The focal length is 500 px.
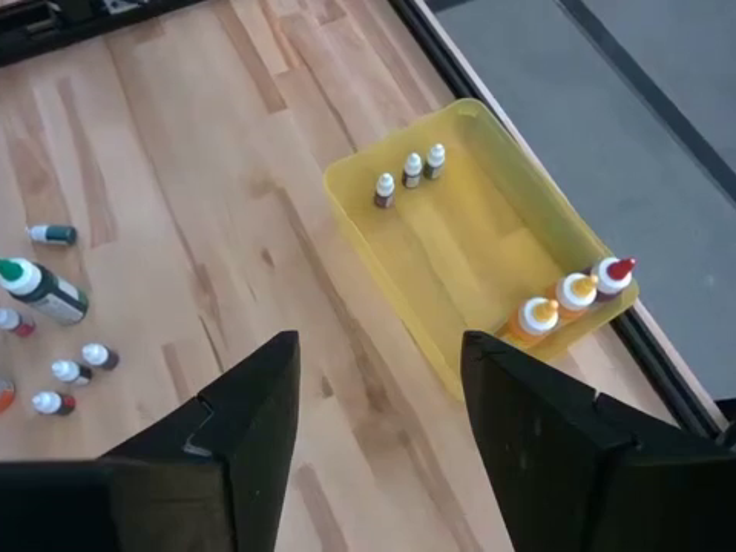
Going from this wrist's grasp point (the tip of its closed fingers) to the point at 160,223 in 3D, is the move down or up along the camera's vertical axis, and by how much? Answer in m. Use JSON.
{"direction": "up", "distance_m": 0.073}

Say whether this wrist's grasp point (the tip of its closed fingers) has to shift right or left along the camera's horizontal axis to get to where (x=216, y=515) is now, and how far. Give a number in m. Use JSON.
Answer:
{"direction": "left", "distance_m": 0.022}

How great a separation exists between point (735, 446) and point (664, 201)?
1326 millimetres

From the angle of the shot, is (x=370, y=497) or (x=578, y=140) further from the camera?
(x=578, y=140)

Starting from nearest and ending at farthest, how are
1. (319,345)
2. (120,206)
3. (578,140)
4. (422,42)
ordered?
1. (319,345)
2. (120,206)
3. (422,42)
4. (578,140)

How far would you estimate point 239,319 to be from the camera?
18.96 inches

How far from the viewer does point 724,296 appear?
144.8 cm

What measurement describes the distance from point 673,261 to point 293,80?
1.33 metres

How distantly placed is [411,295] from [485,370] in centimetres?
40.1

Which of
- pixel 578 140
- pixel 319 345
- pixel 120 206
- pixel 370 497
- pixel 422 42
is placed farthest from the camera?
pixel 578 140

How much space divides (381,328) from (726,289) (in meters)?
1.40

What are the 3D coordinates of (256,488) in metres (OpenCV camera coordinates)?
(-0.016, 0.030, 0.071)

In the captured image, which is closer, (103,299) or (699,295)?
(103,299)

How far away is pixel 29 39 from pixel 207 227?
1.103ft

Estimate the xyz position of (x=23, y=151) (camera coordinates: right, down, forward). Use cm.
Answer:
(-38.6, -14.0, 53.6)

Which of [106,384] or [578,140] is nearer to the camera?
[106,384]

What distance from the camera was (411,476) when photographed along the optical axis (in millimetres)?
440

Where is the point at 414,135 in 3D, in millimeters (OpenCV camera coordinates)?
(47, -141, 504)

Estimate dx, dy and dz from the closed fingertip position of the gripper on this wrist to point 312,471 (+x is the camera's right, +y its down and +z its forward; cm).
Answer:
(-5.4, 15.3, 32.7)

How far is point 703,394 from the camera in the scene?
0.47 m

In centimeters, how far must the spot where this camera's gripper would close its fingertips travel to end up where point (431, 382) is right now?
37.4

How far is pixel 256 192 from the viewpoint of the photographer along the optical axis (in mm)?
533

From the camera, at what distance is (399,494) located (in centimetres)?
43.4

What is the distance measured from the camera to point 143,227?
20.09 inches

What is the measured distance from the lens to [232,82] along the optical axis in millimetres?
585

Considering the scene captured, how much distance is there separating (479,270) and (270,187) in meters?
0.24

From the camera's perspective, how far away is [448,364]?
1.565 feet
